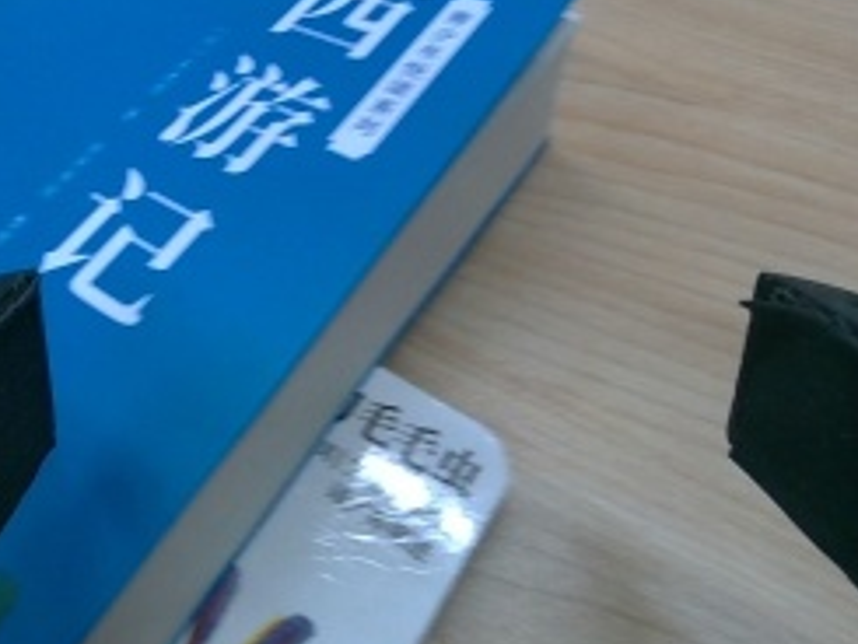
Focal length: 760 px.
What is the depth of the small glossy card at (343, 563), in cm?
12.4
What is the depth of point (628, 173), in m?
0.177
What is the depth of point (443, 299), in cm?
16.4
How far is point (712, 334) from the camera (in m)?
0.152
